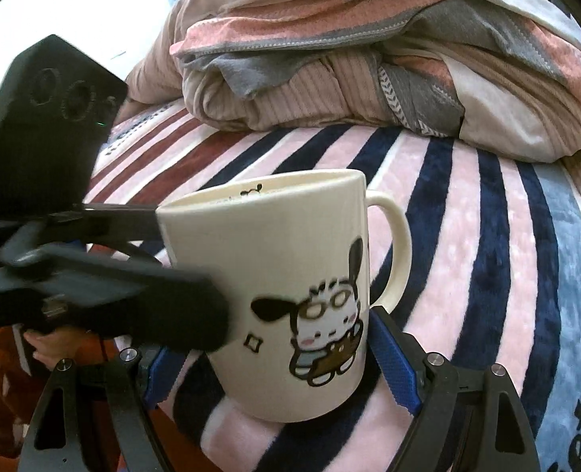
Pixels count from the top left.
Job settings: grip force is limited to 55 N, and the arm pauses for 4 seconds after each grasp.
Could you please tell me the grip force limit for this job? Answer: 55 N
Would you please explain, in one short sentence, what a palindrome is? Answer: A palindrome is a word or phrase that reads the same forwards and backwards.
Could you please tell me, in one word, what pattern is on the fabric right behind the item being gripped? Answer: Stripes
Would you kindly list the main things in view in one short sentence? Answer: A cream mug with a cartoon character, dark gripper parts, striped fabric and a bunched-up blanket are in view.
What is the depth value of the cream mug at (x=280, y=288)? Round it. Answer: Close to 7 cm.
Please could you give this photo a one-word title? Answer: Mug
Answer this for the image: the spot at pixel (x=212, y=94) closer to the camera than the spot at pixel (x=371, y=433)? Answer: no
Where along the depth axis is the spot at pixel (x=356, y=438), counting from the camera? Round it. Answer: It's about 9 cm away.
Which is at less depth: the spot at pixel (x=331, y=274) or the spot at pixel (x=76, y=205)? Answer: Pretty sure it's the spot at pixel (x=331, y=274).
